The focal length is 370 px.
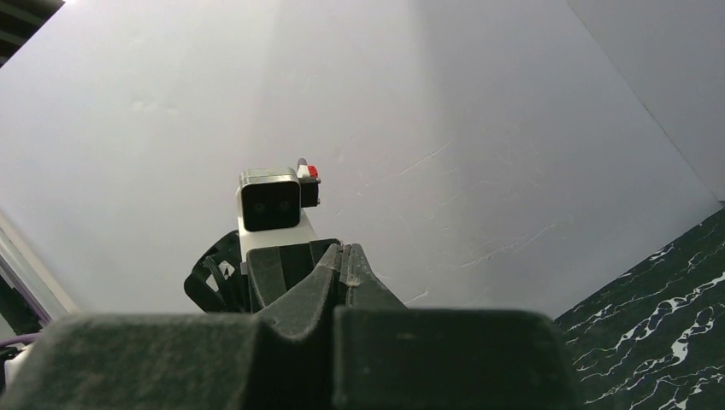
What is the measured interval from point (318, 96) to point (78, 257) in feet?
1.82

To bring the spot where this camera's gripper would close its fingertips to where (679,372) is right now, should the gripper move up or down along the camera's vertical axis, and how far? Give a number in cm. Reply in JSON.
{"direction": "down", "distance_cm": 14.7}

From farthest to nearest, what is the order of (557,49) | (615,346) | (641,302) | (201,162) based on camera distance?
(201,162)
(557,49)
(641,302)
(615,346)

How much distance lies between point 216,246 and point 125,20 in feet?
1.87

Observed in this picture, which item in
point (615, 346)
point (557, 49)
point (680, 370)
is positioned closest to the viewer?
point (680, 370)

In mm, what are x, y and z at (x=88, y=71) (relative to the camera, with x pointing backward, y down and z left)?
(-670, -251, 501)

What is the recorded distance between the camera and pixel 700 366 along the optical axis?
0.36 metres

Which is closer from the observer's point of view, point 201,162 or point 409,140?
point 409,140

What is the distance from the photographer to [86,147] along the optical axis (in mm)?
683

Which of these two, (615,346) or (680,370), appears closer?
(680,370)

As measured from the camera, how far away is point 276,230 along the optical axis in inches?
11.30

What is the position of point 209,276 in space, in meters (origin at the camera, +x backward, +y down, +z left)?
(-0.330, 0.060, 0.137)

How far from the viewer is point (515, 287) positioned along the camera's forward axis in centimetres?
62.2

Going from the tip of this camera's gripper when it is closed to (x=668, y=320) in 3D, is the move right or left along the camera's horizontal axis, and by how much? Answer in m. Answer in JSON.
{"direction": "right", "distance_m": 0.365}

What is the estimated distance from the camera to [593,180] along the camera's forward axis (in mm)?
594

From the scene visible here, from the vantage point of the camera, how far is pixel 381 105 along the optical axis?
2.029ft

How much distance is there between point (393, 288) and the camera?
2.119 feet

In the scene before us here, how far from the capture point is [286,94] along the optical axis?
2.078ft

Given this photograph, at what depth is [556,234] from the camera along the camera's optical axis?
607 mm

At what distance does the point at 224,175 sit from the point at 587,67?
0.63m

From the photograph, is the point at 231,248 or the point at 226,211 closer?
the point at 231,248

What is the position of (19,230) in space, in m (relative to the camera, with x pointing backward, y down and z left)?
(-0.714, 0.042, 0.670)

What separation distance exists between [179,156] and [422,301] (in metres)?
0.51

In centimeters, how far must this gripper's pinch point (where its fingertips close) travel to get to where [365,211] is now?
49.0

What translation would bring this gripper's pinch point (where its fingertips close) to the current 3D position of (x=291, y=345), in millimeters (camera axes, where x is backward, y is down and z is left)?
(106, -2, 1)

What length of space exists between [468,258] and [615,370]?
0.26 meters

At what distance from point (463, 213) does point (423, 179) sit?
8.7cm
